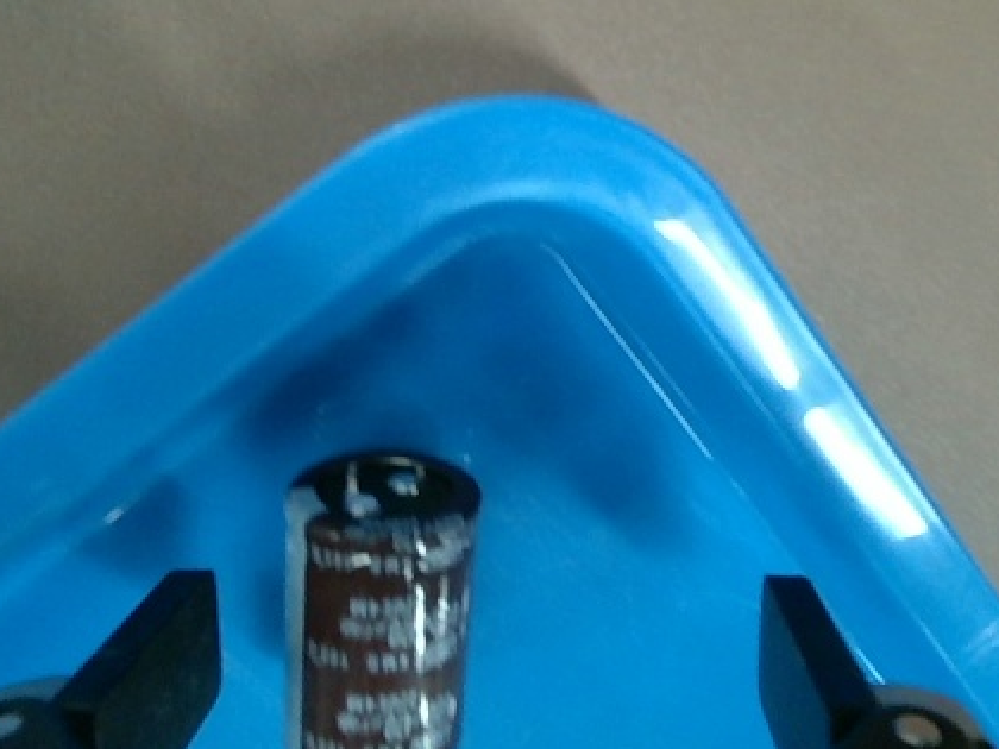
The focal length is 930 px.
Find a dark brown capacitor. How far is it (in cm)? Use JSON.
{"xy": [384, 521], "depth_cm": 13.6}
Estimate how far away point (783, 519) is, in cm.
16.5
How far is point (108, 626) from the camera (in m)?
0.157
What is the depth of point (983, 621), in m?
0.146
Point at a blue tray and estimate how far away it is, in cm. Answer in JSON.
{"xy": [517, 291], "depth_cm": 15.2}
